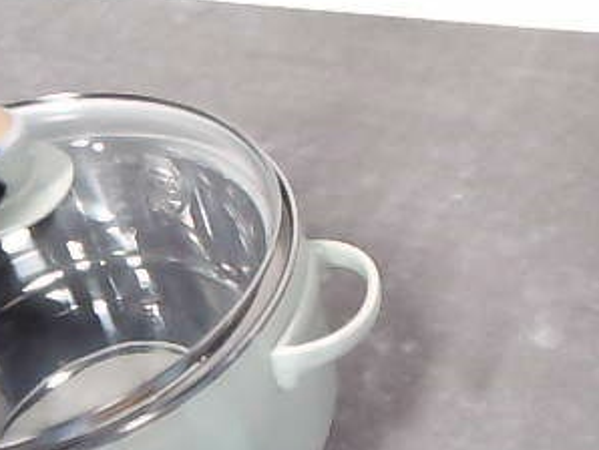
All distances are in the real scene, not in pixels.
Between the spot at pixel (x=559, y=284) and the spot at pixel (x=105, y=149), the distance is 0.27 m.
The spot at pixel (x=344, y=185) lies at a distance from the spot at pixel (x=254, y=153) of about 0.22 m.
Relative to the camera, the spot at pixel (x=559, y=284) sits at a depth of 0.54 m.
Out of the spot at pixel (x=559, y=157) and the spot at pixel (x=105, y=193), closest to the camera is the spot at pixel (x=105, y=193).
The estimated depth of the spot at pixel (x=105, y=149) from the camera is 0.48 m.
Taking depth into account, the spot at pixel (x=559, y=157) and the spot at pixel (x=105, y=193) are 0.32 m apart.
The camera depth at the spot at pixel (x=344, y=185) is 0.64 m.
